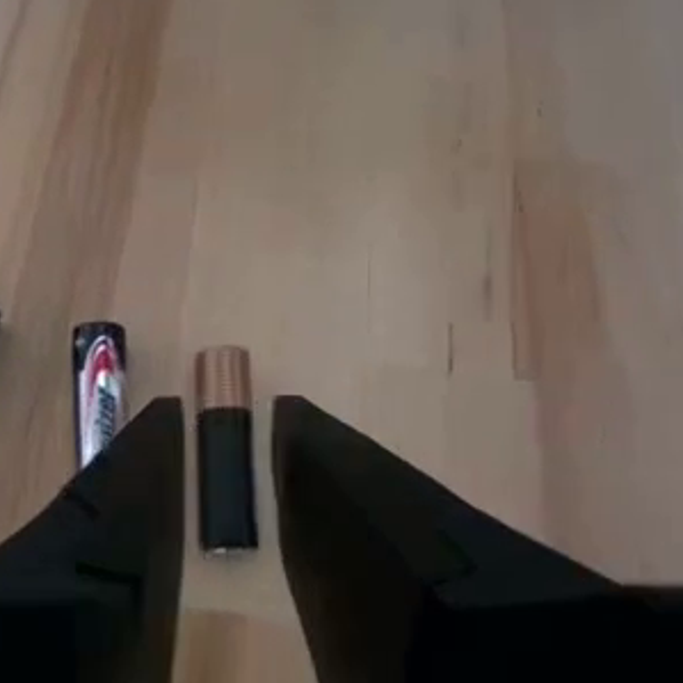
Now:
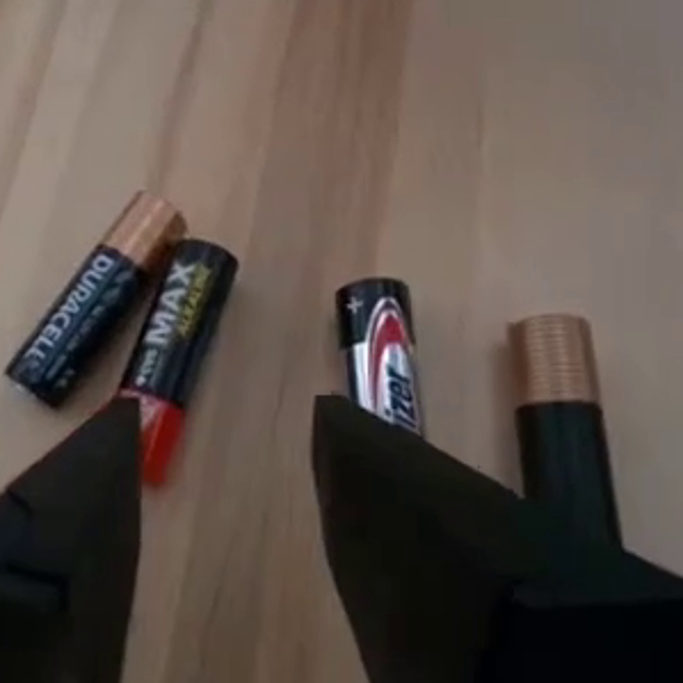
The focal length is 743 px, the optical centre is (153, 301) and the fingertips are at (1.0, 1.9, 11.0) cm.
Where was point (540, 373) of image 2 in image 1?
[211, 388]
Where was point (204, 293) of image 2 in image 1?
out of view
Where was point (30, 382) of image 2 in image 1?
out of view
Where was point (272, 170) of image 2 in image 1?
[36, 238]
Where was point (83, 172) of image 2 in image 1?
out of view
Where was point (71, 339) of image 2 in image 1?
out of view
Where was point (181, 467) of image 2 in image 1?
out of view
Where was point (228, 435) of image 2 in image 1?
out of view
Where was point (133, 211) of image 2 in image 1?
out of view
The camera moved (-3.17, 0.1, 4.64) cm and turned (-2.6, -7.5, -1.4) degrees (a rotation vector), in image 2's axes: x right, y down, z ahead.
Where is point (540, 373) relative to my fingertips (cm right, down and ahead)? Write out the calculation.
Match in image 1: (211, 388)
Lens distortion: small
Without the rotation = (211, 388) rotated by (2.6, 7.5, 1.4) degrees = (308, 358)
Shift in x = 308 - 540 = -232 px
Pixels from centre = 308 - 153 = 155 px
Depth = (focal length * move right - pixels from centre * move ahead) / shift = (743 * (-3.17) - 155 * 4.64) / (-232) = (-2355.31 - 719.2) / (-232) = -3074.51 / (-232) = 13.3 cm
Right of the camera = (x - centre x) * depth / focal length = (540 - 153) * 13.3 / 743 = 6.9 cm
Down from the camera = (y - centre y) * depth / focal length = (373 - 301) * 13.3 / 743 = 1.3 cm
From the fingertips = (right, down, depth) - fingertips = (6.9, 1.3, 13.3) - (1.0, 1.9, 11.0) = (5.9, -0.6, 2.3) cm
If I closed now, would that point be between the fingertips? no
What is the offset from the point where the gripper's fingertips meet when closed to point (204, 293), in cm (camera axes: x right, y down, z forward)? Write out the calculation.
Match in image 1: out of view, so can't triangulate
Estimated depth ≈ 14.7 cm
Right of the camera = (x - centre x) * depth / focal length = (204 - 153) * 14.7 / 743 = 1.0 cm
Down from the camera = (y - centre y) * depth / focal length = (293 - 301) * 14.7 / 743 = -0.2 cm
From the fingertips = (right, down, depth) - fingertips = (1.0, -0.2, 14.7) - (1.0, 1.9, 11.0) = (0.0, -2.1, 3.7) cm
If I closed now, would that point be between the fingertips? no
